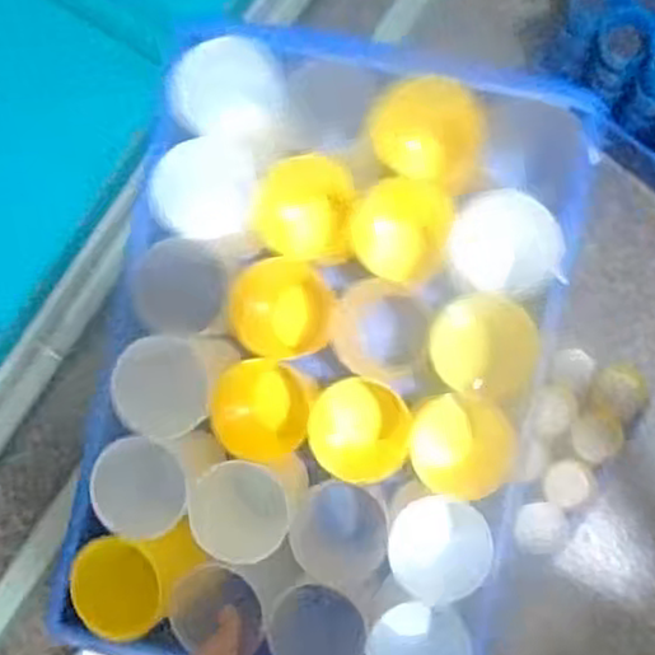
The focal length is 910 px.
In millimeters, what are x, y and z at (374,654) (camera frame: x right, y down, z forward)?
(28, 198, 544)

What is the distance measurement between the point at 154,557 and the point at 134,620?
4.0 centimetres

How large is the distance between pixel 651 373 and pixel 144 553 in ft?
2.985

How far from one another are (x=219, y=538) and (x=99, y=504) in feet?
0.256

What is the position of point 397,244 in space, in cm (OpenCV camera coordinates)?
(4.9, -5.7, 64.5)

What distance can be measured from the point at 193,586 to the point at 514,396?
234 mm

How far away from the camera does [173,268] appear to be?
57.3 centimetres

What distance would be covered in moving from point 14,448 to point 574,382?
0.811 m

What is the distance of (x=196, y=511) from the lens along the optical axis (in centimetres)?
54.6

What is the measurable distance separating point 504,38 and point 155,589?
110.5cm

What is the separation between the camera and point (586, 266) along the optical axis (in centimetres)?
127.1

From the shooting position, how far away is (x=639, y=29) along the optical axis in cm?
109.8

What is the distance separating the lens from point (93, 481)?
1.834ft

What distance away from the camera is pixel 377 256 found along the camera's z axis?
0.646 metres

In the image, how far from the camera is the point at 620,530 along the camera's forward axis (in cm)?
122.8

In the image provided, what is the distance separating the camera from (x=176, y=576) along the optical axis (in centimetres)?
56.6

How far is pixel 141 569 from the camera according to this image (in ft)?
1.832

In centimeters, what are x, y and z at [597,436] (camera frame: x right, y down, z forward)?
(32.5, 13.3, 109.5)
